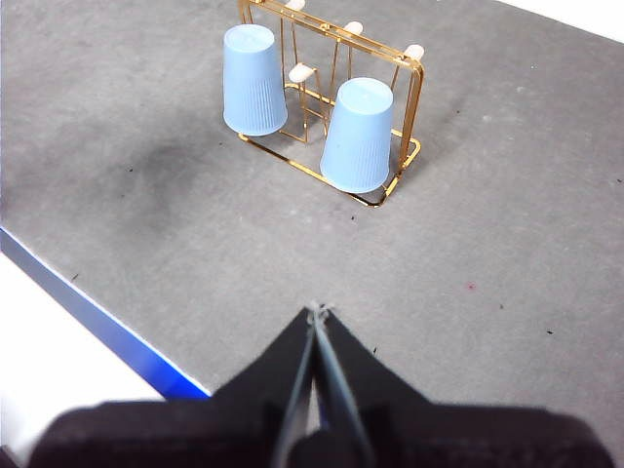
object width the cup near (254, 102): 6cm.
the cup near (254, 102) long side: 12cm.
